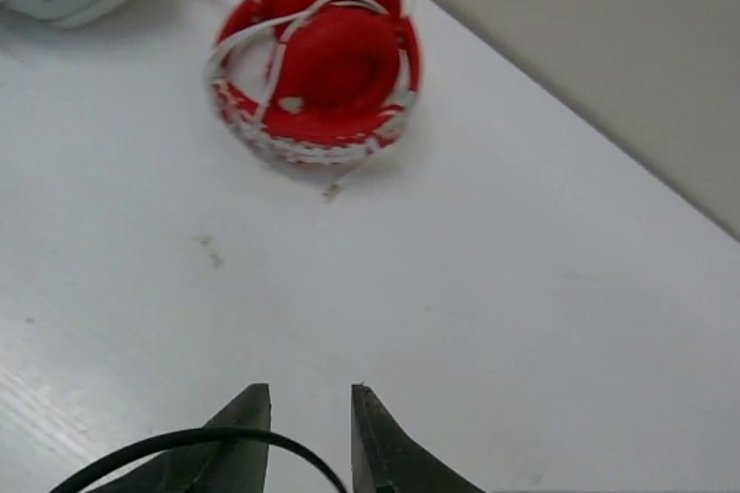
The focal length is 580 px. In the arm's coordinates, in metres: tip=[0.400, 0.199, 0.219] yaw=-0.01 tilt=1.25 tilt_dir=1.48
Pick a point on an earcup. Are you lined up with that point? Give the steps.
Earcup: at (341, 66)
Spot straight below the gripper: (237, 478)
Offset right in the picture ≈ 0.043 m
Offset up in the picture ≈ 0.251 m
Picture right, in the arm's axes = (cos(yaw), sin(yaw)) = (cos(-0.01), sin(-0.01)) = (1.000, -0.010)
Picture up, in the arm's axes = (-sin(yaw), cos(yaw)) = (0.010, 1.000)
Move = offset right × picture right + offset up × picture up = 0.043 × (1.000, -0.010) + 0.251 × (0.010, 1.000) = (0.046, 0.251) m
New position = tip + move = (0.400, 0.199) + (0.046, 0.251) = (0.446, 0.450) m
Distance to move = √(0.046² + 0.251²) = 0.255 m
Lined up (within 0.02 m)? 0.255 ≥ 0.02, so no
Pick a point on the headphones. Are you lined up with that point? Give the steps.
Headphones: at (338, 98)
Spot straight below the gripper: (237, 478)
Offset right in the picture ≈ 0.048 m
Offset up in the picture ≈ 0.246 m
Picture right, in the arm's axes = (cos(yaw), sin(yaw)) = (cos(-0.01), sin(-0.01)) = (1.000, -0.010)
Picture up, in the arm's axes = (-sin(yaw), cos(yaw)) = (0.010, 1.000)
Move = offset right × picture right + offset up × picture up = 0.048 × (1.000, -0.010) + 0.246 × (0.010, 1.000) = (0.050, 0.246) m
New position = tip + move = (0.400, 0.199) + (0.050, 0.246) = (0.450, 0.445) m
Distance to move = √(0.050² + 0.246²) = 0.251 m
Lined up (within 0.02 m)? 0.251 ≥ 0.02, so no
